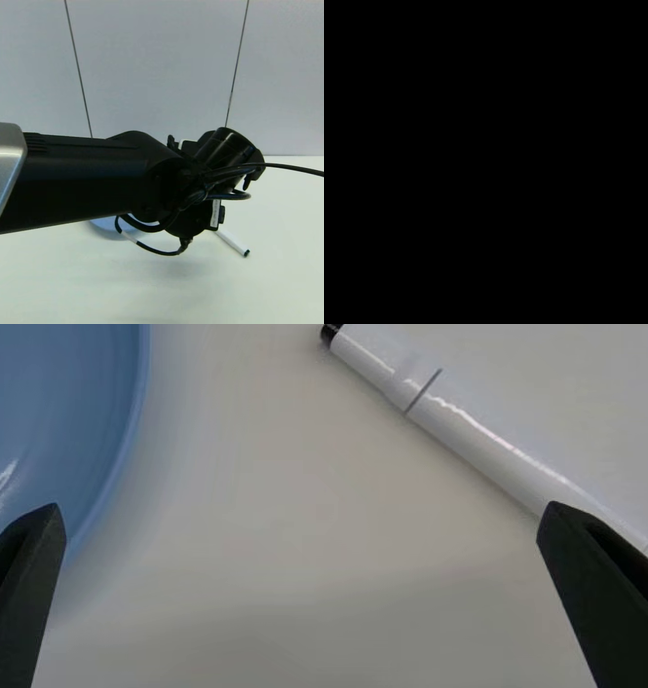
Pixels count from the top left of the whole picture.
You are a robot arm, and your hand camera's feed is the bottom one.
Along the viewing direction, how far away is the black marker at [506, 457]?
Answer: approximately 0.194 meters
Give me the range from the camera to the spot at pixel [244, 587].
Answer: approximately 0.196 meters
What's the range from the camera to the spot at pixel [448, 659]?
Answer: approximately 0.196 meters
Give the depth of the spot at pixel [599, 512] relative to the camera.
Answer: approximately 0.194 meters
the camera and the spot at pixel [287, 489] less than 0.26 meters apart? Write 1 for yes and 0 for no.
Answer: 1
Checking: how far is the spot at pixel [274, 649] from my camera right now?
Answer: approximately 0.194 meters
